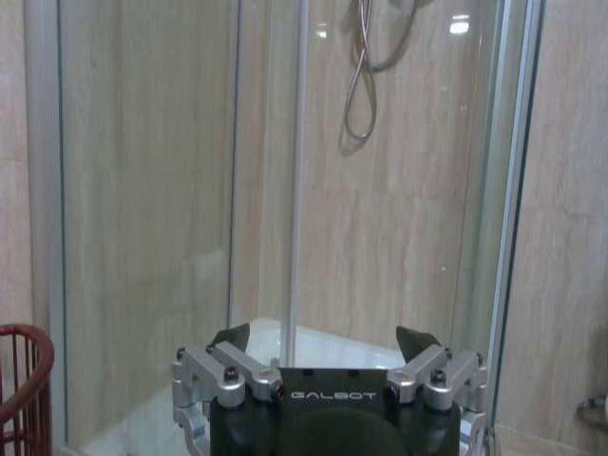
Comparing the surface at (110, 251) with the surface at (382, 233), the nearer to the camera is the surface at (110, 251).
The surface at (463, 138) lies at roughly 43 inches from the camera.
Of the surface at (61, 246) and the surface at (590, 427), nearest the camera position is the surface at (61, 246).
